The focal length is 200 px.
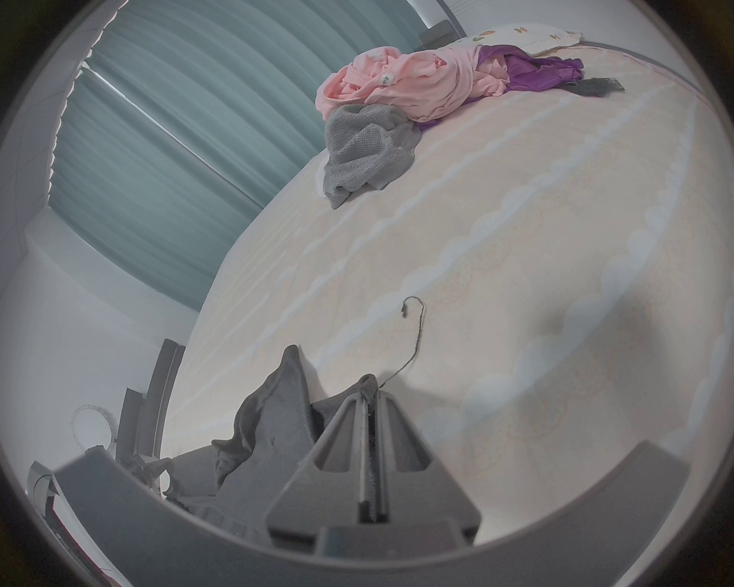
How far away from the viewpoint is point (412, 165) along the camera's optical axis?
8.35 inches

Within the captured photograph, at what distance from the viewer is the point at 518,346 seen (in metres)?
0.074

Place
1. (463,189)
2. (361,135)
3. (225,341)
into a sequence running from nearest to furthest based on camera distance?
(463,189) < (361,135) < (225,341)

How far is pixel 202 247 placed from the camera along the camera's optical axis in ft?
4.782

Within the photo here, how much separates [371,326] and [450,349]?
5.5 centimetres

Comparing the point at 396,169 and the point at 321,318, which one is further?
the point at 396,169

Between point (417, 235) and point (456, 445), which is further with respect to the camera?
point (417, 235)

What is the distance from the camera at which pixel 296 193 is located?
563 millimetres

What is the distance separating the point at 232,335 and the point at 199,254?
1841mm

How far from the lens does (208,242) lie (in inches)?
56.40

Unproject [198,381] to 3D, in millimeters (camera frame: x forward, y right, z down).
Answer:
(343, -387, 203)

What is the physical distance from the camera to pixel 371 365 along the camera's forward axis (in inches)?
4.56

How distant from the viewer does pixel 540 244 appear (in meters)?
0.085

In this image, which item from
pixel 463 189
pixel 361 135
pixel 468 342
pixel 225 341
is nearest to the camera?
pixel 468 342

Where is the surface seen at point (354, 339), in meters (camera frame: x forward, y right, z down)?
(0.134, -0.009, 0.032)

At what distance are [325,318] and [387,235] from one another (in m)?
0.088

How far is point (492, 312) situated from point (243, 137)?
5.110 feet

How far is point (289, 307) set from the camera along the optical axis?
8.39 inches

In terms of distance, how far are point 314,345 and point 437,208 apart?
0.149 metres

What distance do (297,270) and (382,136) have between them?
19.7 centimetres

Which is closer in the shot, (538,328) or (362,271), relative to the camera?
(538,328)

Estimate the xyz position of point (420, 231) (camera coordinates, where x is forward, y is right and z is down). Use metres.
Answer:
(0.146, 0.041, -0.048)

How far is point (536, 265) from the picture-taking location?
83mm
